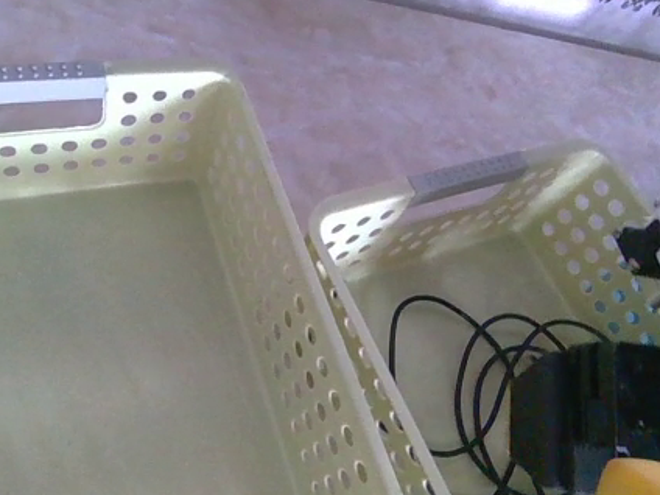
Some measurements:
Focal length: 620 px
Operator: Taking 540 mm as the threshold, is pixel (47, 371) beyond it from the camera? (yes/no)
Robot: no
Operator: Taking 100 mm as the threshold, is pixel (106, 375) beyond it from the camera? (yes/no)
Robot: yes
Operator: Taking 200 mm as the threshold, is pixel (70, 411) beyond it from the camera? (yes/no)
Robot: yes
Operator: Taking 100 mm as the threshold, is pixel (421, 447) beyond it from the camera? (yes/no)
Robot: yes
